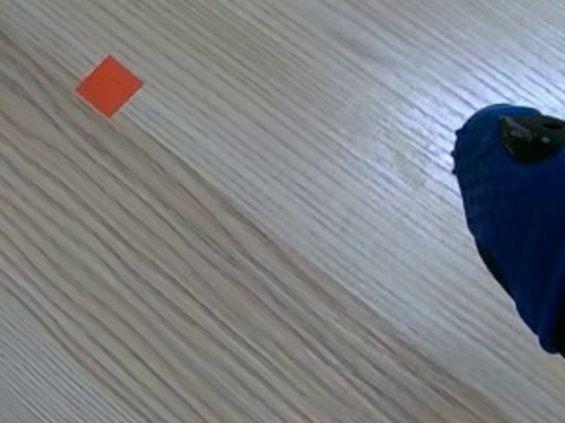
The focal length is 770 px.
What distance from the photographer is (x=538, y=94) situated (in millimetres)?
311

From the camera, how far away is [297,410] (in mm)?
288

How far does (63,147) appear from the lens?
29.6 centimetres

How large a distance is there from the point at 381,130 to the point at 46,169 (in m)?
0.132

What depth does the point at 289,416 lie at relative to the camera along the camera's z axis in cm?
28.7

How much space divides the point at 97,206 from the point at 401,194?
117 millimetres

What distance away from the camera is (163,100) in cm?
30.1

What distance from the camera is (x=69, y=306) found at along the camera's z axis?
0.287m

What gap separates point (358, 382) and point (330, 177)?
3.00 inches

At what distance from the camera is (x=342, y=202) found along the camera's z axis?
0.300 meters

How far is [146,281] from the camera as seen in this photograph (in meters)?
0.290

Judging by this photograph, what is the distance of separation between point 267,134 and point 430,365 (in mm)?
105

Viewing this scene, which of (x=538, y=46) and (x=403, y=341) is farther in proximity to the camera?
(x=538, y=46)

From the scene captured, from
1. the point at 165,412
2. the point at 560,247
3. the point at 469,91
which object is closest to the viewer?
the point at 560,247

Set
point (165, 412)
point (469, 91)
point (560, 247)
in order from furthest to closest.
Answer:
point (469, 91) > point (165, 412) > point (560, 247)

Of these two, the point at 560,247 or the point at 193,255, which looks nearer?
the point at 560,247

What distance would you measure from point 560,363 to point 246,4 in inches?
7.14

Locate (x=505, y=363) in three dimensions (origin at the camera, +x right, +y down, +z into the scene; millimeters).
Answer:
(81, 55, 295)

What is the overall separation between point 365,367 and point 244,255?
0.060 metres

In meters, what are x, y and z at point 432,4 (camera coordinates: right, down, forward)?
(0.062, -0.085, 0.315)

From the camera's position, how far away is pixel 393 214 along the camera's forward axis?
0.300m

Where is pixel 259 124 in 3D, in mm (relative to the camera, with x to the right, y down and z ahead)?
(-9, -35, 302)
